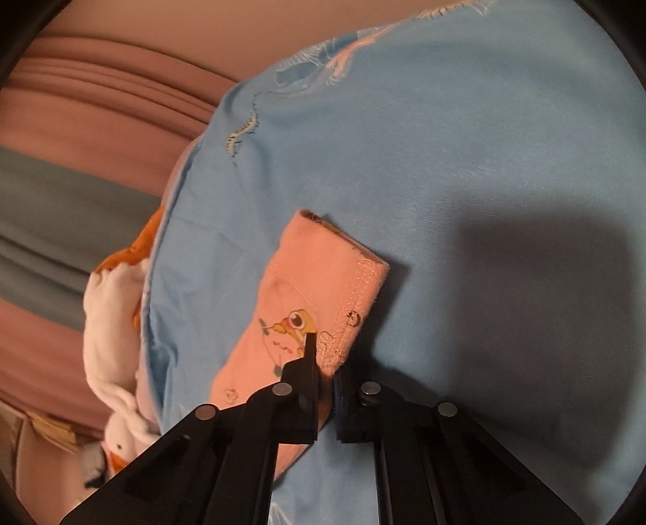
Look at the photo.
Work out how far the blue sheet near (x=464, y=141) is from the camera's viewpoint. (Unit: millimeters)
around 90 mm
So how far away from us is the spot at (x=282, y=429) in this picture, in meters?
around 0.070 m
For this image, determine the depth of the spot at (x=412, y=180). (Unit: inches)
around 4.3 in
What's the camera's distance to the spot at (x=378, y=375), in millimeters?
around 104 mm
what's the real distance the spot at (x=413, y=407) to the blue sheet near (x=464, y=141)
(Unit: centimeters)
around 11.6 cm
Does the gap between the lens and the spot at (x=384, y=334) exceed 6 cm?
yes
